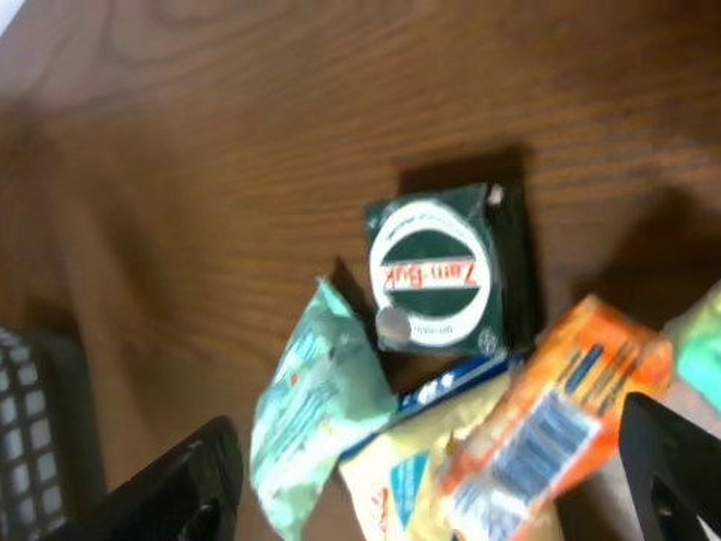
[request] What's the fingertip-to-target distance if the target is the orange packet at (544, 441)? I need it in meters. Number only.
[reply] 0.049
[request] how far is the hand from the green-and-teal translucent plastic packet at (326, 403) at the finger tips
I need it in meters. Number only.
[reply] 0.130
[request] gripper to the snack bag at (386, 468) move?? left right up down fwd back
I need it in meters. Number only. Positive means right and up and forward.
[reply] (-0.012, -0.089, 0.078)
